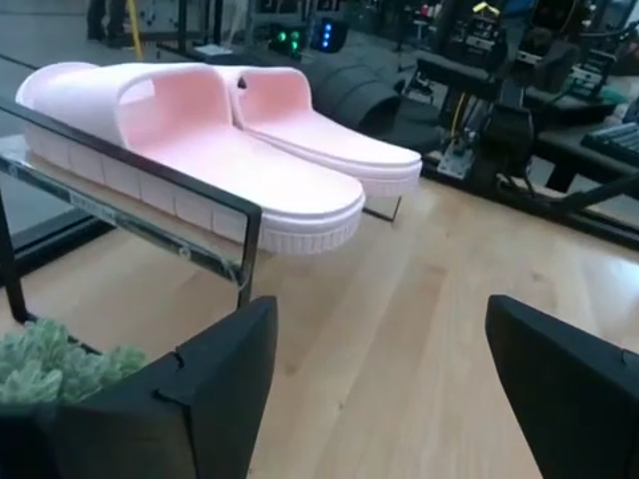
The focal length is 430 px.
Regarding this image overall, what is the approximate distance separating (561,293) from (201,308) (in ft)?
1.452

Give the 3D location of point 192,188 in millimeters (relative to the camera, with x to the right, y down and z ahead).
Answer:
(-62, -25, 216)

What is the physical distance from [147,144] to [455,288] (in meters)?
0.383

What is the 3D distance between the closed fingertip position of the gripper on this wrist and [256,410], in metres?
0.039

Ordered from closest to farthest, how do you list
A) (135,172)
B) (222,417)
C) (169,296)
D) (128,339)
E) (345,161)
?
(222,417) < (135,172) < (345,161) < (128,339) < (169,296)

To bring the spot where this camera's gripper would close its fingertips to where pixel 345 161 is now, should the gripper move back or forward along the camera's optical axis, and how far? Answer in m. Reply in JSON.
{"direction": "forward", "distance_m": 0.178}

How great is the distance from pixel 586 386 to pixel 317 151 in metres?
0.248

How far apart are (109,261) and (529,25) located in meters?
0.564

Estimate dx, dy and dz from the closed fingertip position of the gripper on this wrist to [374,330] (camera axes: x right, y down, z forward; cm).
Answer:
(3.7, 6.9, 31.1)

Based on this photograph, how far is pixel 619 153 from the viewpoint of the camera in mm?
943

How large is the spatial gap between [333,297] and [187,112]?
0.247m

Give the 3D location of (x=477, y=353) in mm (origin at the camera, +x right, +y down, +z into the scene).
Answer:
(156, 113, 415)

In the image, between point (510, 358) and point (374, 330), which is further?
point (374, 330)

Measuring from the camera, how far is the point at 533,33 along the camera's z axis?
1.710 ft

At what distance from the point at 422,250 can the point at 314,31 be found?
5.364m

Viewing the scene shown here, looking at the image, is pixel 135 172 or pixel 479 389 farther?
pixel 479 389

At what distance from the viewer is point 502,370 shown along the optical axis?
95 millimetres

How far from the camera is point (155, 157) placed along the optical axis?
0.250 m

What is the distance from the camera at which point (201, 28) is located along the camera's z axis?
4.901 meters

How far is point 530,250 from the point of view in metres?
0.626

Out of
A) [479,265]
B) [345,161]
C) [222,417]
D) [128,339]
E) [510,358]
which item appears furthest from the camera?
[479,265]

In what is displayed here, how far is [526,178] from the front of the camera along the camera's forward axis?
2.502ft

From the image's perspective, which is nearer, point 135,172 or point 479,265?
point 135,172

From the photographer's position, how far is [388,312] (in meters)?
0.447

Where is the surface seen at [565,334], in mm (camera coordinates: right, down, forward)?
(46, 18, 78)

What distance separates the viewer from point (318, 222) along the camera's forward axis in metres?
0.224

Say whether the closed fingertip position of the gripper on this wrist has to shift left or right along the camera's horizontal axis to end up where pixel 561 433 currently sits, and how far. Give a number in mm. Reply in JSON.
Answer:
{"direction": "right", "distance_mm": 26}
